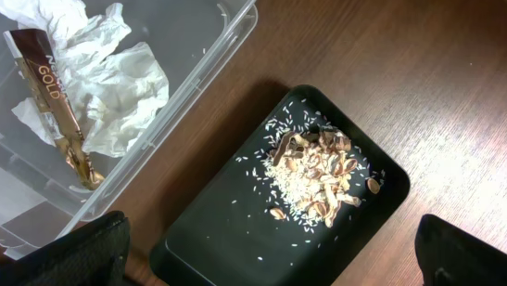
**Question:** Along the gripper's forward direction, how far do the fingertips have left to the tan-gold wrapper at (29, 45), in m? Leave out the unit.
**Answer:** 0.207

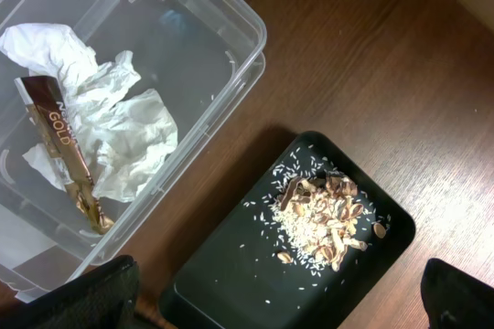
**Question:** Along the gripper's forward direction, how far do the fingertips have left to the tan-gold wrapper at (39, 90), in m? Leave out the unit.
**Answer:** 0.207

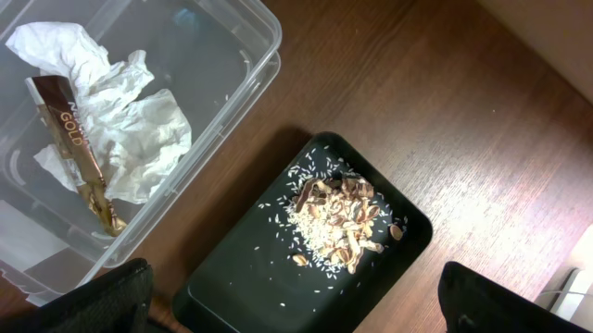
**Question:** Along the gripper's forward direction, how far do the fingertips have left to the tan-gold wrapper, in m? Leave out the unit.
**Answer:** 0.207

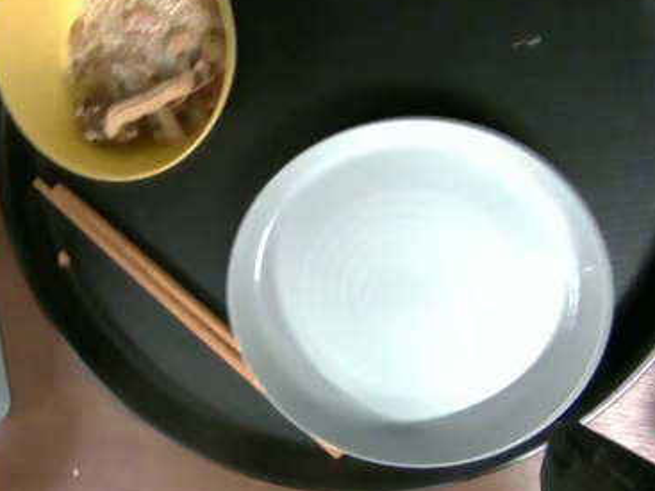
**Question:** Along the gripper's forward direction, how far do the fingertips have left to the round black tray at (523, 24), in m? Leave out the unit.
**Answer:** 0.208

